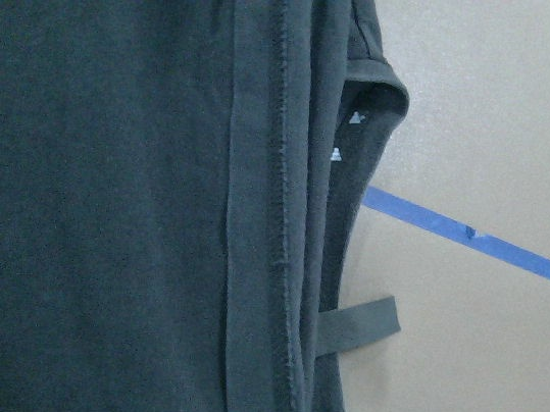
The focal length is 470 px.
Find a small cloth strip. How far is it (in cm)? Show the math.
Position in the image: (357, 325)
Edge pixels: (351, 307), (360, 347)
Size in the image = sqrt((360 - 351)^2 + (347 - 307)^2) = 41 px
True size ≈ 1.7 cm
Distance from the camera = focal length * true size / size in the image = 470 * 1.7 / 41 = 19.5 cm
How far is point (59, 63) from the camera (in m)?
0.163
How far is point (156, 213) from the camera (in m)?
0.166
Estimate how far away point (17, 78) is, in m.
0.160
